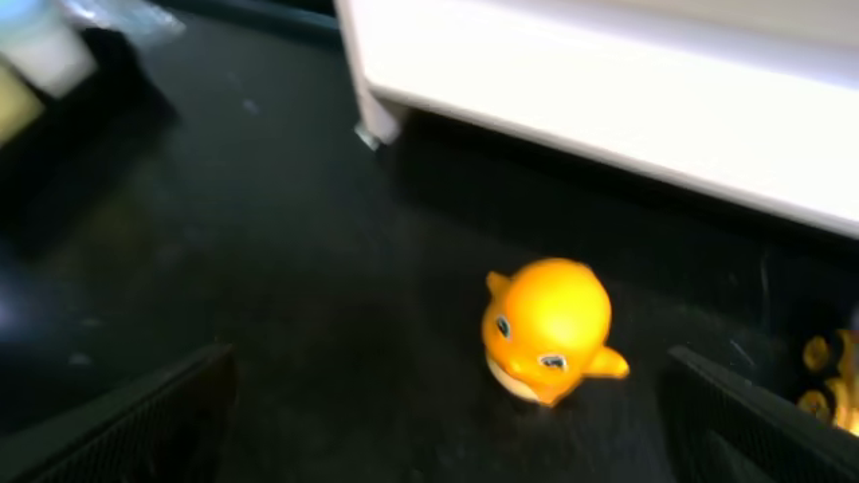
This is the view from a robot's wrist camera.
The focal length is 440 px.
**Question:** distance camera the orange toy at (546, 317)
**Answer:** 0.203 m

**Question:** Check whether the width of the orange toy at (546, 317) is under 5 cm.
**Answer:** nope

